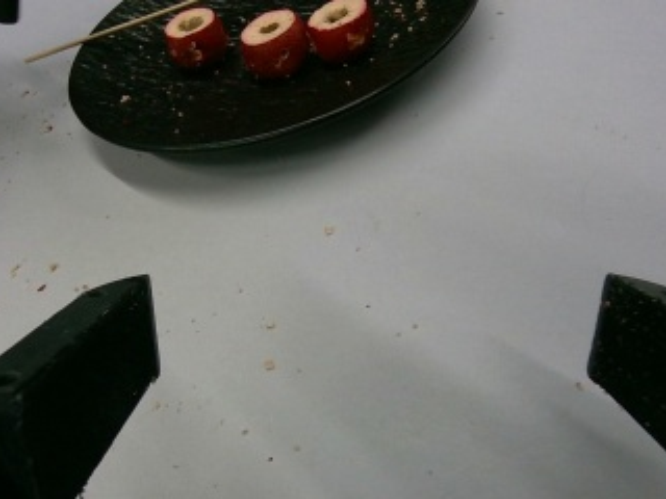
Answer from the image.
What's the distance to the spot at pixel (x=392, y=470) from the camera position?
A: 11.2 centimeters
B: 23.8 centimeters
C: 16.3 centimeters
D: 34.7 centimeters
A
What's the camera's distance to the spot at pixel (x=481, y=283)?
A: 13.6 centimeters
B: 7.4 centimeters
A
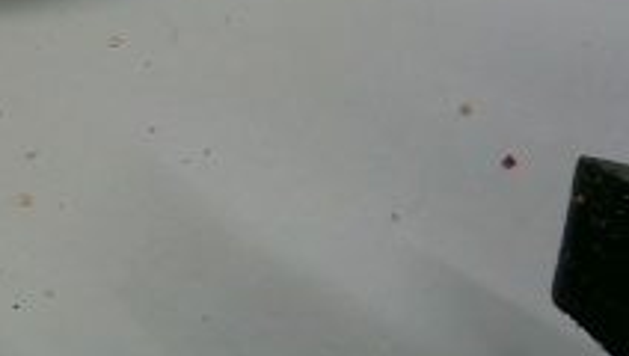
What's the distance to the spot at pixel (x=544, y=16) from the camera position?
A: 26.5 centimeters
B: 16.2 centimeters
B
What's the camera's distance to the spot at pixel (x=407, y=182)?
A: 50.9 centimeters
B: 26.9 centimeters
C: 14.2 centimeters
C
